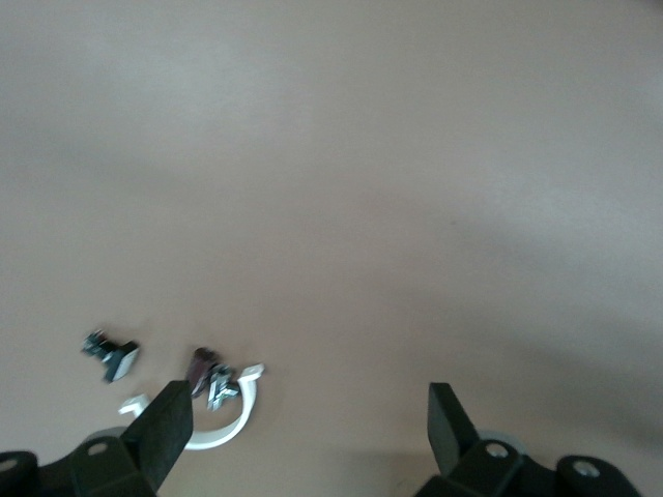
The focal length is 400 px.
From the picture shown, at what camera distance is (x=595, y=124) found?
44.6 centimetres

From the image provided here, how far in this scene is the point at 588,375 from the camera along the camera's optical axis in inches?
20.75

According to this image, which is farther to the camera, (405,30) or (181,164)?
(181,164)

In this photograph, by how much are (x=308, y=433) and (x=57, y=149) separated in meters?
0.480

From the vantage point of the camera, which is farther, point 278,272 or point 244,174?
point 278,272

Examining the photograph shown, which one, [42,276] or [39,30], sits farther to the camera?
[42,276]

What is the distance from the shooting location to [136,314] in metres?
0.519

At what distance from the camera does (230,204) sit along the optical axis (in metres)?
0.479

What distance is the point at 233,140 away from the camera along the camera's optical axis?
460mm

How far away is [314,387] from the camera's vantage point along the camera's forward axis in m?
0.540

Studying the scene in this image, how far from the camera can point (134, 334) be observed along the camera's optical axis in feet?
1.726

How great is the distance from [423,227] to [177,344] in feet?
1.152

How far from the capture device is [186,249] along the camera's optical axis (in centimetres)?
49.4

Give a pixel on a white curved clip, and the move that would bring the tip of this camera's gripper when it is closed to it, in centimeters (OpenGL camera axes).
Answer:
[247, 402], offset (-10.4, -13.3, -35.9)

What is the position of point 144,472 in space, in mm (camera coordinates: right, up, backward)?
(-56, -65, -118)

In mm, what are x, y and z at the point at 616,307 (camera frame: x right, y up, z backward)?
(356, -68, -502)

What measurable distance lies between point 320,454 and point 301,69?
503 millimetres

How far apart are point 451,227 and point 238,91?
0.952 feet
